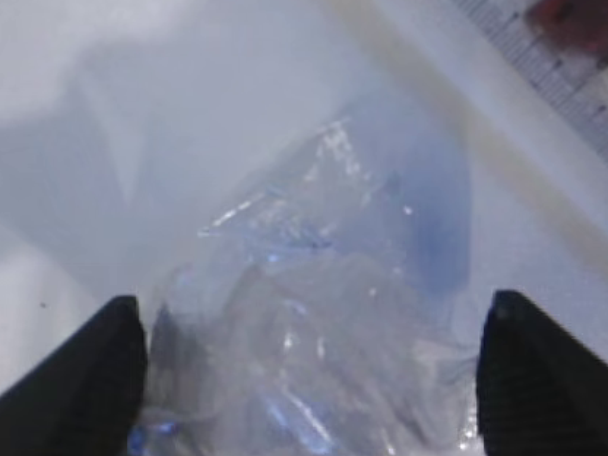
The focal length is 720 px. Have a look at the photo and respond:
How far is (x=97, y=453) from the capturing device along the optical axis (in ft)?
0.315

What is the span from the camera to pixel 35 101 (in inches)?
4.82

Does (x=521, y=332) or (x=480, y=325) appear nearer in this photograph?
(x=521, y=332)

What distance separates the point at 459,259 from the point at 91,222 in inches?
2.64

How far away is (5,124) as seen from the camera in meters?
0.124

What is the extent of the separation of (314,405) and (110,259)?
46mm

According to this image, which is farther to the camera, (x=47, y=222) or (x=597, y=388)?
(x=47, y=222)

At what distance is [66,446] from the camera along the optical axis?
3.35 inches

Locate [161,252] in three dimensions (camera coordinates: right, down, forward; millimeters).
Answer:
(-26, 4, 132)

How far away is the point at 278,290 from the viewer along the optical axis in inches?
5.19

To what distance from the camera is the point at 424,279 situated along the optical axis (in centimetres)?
13.4

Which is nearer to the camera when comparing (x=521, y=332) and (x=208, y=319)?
(x=521, y=332)

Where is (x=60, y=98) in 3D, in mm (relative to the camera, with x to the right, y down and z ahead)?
(-42, -22, 122)

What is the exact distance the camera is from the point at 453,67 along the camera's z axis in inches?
4.77

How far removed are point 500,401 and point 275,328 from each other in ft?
0.136

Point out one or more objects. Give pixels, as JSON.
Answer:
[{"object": "crumpled clear plastic sheet", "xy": [314, 396]}, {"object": "clear plastic ruler", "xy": [607, 88]}]

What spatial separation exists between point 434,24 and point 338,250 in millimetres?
44

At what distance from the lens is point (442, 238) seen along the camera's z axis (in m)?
0.132
